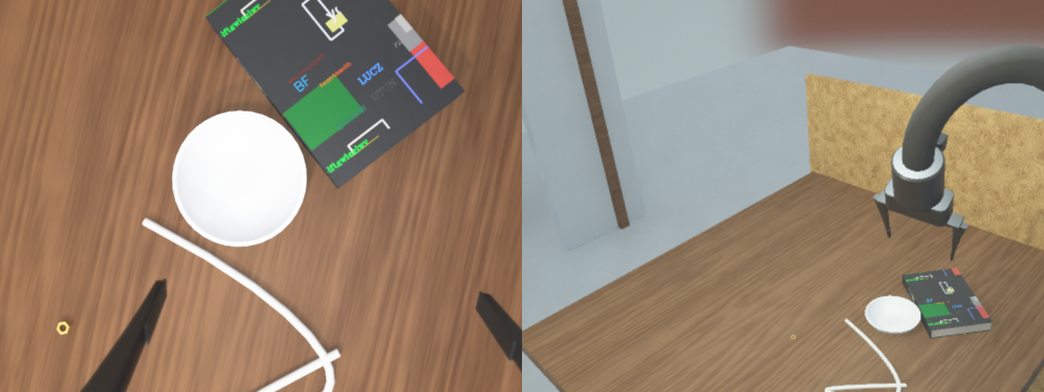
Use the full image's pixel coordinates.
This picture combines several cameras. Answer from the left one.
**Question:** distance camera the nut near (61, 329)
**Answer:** about 41.2 cm

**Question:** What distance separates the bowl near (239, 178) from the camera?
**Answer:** about 39.8 cm

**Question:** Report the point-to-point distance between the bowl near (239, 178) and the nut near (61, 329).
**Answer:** about 20.0 cm

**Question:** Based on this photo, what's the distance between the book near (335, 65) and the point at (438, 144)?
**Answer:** about 10.4 cm

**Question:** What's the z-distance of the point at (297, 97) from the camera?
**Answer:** about 37.8 cm

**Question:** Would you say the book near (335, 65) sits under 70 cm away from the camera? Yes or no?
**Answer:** yes

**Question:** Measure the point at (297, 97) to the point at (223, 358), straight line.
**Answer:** about 22.1 cm

